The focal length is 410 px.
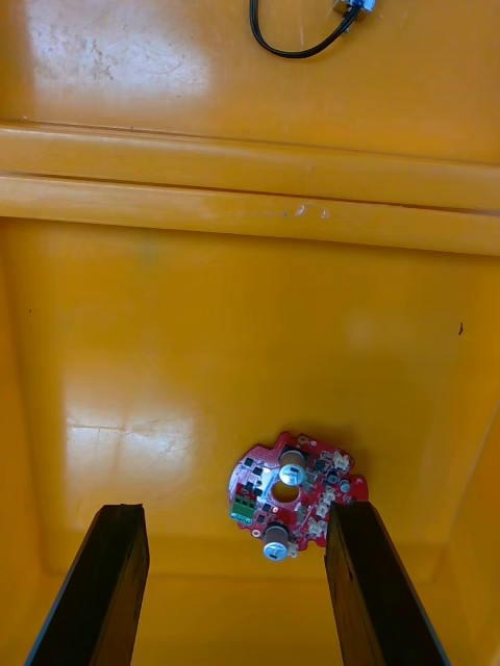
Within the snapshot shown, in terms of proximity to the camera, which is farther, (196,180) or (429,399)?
(429,399)

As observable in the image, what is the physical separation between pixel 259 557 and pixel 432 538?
130 mm

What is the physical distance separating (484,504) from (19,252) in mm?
328

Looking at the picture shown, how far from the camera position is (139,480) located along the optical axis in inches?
10.98

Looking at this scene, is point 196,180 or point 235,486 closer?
point 196,180

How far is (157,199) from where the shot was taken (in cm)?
15.0

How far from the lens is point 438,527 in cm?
29.9

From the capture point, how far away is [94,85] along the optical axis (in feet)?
0.63

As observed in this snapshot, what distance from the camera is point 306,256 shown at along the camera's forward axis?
0.22 metres

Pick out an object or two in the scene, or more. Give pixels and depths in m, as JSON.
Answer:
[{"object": "spare board", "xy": [297, 498], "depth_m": 0.273}]

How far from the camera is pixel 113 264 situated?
223 mm

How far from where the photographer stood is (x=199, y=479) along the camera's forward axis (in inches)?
10.98

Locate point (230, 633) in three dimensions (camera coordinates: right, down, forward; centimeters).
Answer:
(-0.7, 22.0, 28.7)

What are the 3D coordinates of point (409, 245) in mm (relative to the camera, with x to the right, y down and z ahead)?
(66, -30, 159)

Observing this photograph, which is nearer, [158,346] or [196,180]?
[196,180]

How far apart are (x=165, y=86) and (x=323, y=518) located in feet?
0.89

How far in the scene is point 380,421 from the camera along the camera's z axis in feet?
0.87

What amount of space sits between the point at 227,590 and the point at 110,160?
0.31 metres
